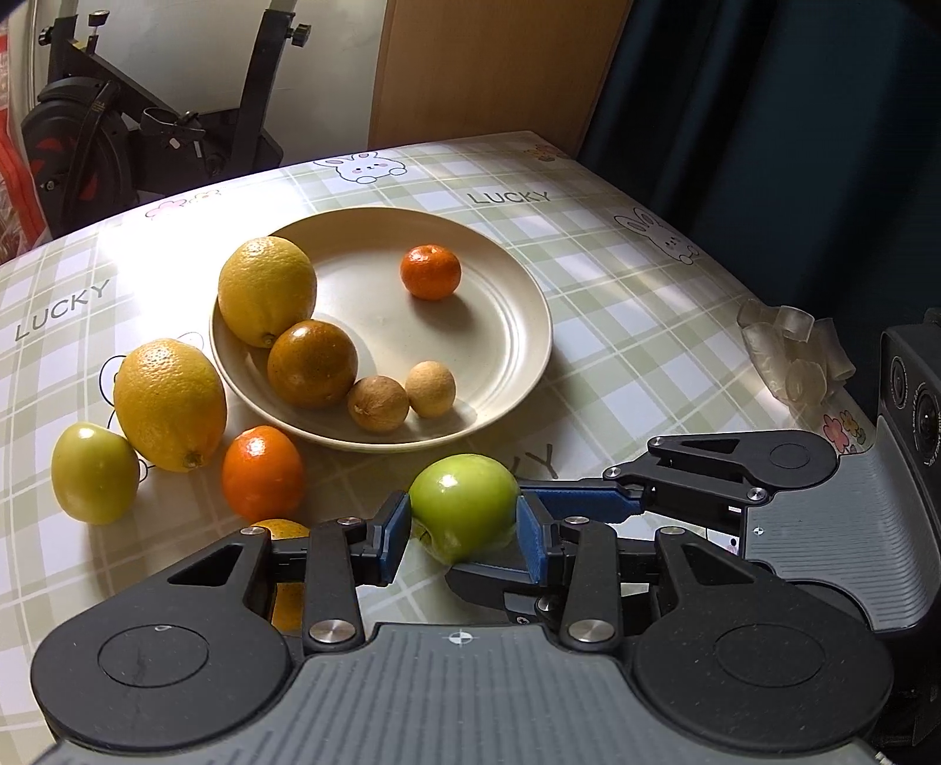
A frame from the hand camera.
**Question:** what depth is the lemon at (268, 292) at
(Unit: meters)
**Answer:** Somewhere near 0.195m.

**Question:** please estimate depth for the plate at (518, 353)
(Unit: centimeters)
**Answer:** Estimated at 25.3cm.

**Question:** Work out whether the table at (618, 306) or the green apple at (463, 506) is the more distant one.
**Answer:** The farther one is the table.

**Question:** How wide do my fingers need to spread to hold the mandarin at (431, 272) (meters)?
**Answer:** I'd estimate 0.038m.

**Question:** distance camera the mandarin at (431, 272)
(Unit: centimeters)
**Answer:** Estimated at 25.7cm.

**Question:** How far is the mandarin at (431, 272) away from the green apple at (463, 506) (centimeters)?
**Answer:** My estimate is 15.9cm.

